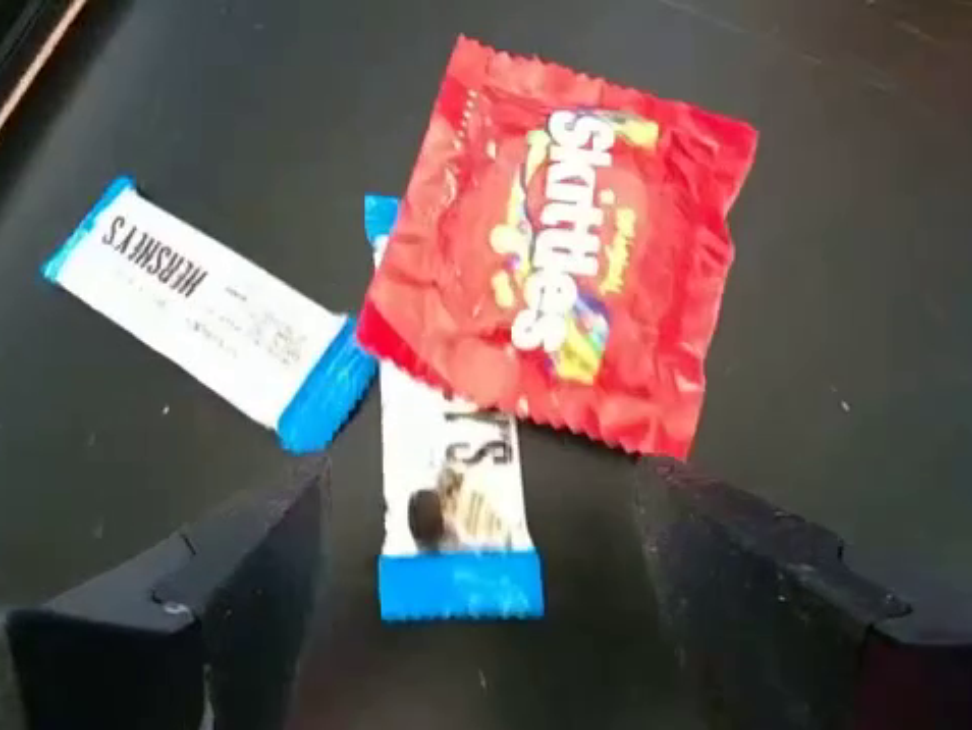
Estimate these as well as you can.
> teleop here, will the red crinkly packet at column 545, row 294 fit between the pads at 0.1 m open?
Yes
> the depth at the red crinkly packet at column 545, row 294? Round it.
Approximately 6 in
